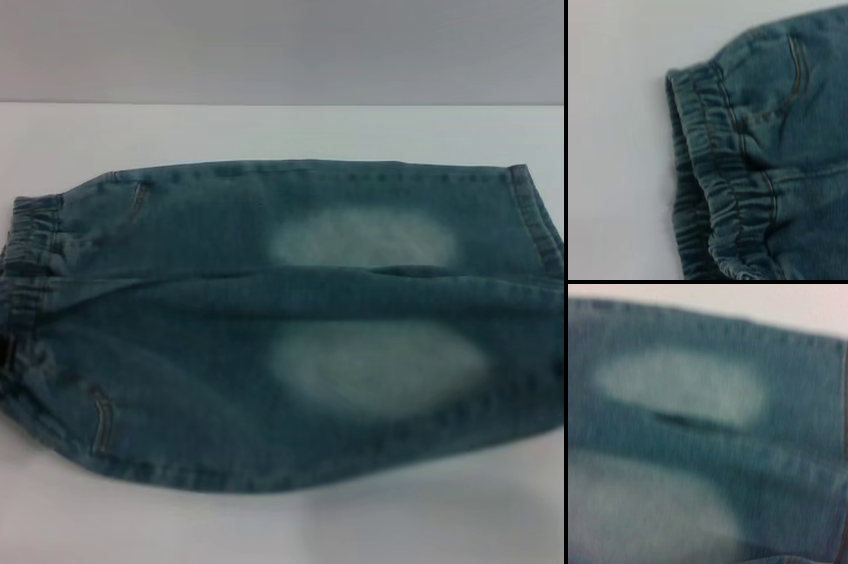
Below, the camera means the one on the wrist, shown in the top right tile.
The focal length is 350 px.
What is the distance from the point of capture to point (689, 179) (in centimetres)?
27.6

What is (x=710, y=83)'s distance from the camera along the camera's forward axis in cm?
31.4

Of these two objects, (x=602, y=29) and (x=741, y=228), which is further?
(x=602, y=29)

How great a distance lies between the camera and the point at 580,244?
25.5cm

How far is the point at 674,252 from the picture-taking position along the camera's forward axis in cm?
25.5

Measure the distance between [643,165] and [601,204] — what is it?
4.4cm

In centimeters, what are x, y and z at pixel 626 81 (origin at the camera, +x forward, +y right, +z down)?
(32.4, -7.5, -5.4)

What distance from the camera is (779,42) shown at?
1.135 ft

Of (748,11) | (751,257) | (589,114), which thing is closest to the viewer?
(751,257)

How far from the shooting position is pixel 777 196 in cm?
25.8

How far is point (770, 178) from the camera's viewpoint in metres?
0.267

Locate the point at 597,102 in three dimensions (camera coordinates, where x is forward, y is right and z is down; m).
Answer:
(0.312, -0.098, -0.034)

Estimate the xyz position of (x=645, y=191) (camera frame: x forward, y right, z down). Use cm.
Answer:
(27.5, -4.9, 4.0)

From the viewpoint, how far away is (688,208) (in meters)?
0.265

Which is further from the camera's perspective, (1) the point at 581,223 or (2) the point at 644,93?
(2) the point at 644,93

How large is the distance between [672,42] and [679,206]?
166 millimetres

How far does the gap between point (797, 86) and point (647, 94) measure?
0.441ft

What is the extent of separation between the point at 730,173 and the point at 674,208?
0.050 meters

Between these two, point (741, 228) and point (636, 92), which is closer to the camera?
point (741, 228)

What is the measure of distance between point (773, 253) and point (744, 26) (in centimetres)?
22.0

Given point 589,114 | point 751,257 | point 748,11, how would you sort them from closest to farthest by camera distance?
point 751,257, point 589,114, point 748,11

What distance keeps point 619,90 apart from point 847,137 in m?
0.199

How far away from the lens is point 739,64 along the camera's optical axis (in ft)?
1.078
